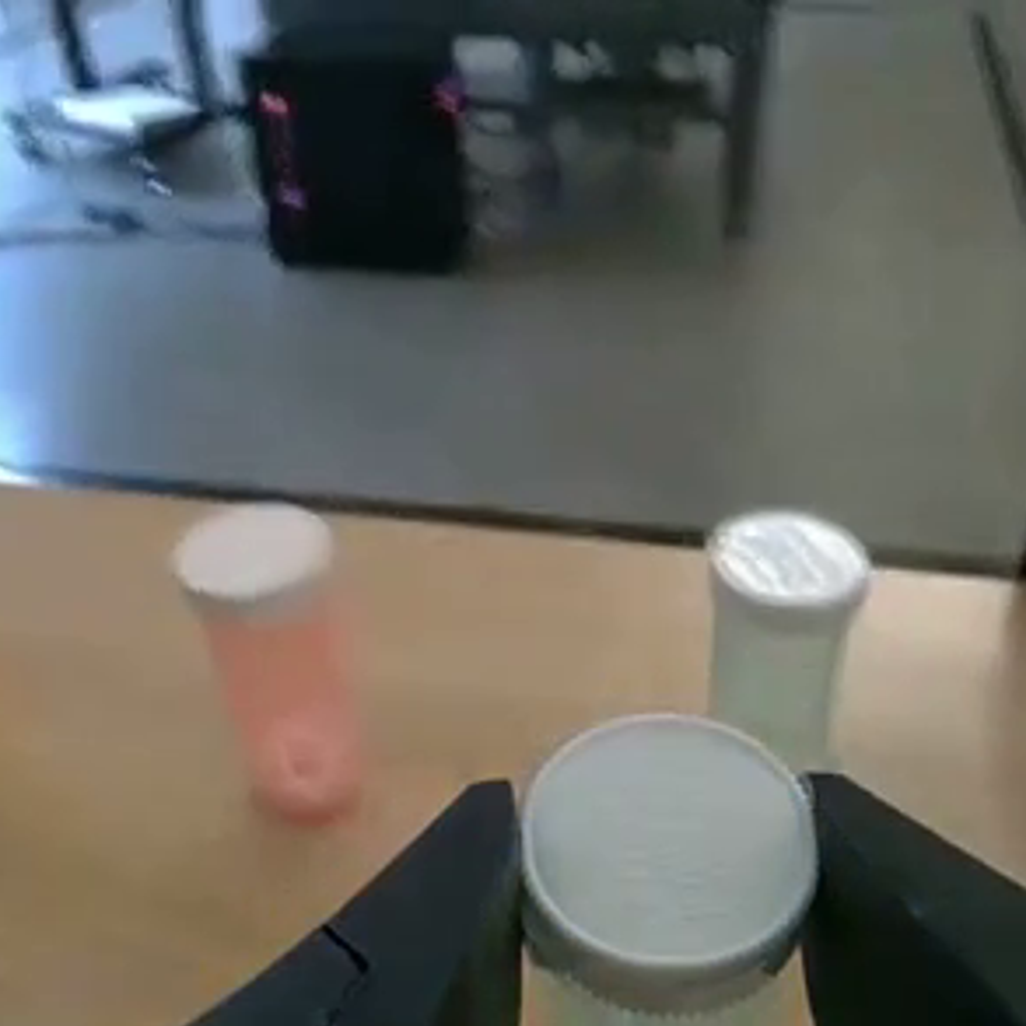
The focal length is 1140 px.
If this photo is mirrored horizontally, which side of the pink bottle near column 260, row 548 will the white cap near column 663, row 810 be on, right or left?
left
In a depth map where nearer surfaces are rendered brighter, which of the pink bottle near column 260, row 548 or the white cap near column 663, row 810 would appear darker?
the pink bottle
Suppose the white cap near column 663, row 810 gets packed so it sits right over the pink bottle near column 260, row 548. In the photo, does the white cap near column 663, row 810 move right or left?
left
If you ran a tape measure from the lens to each object, which of the white cap near column 663, row 810 or the pink bottle near column 260, row 548 would give the smaller reading?
the white cap
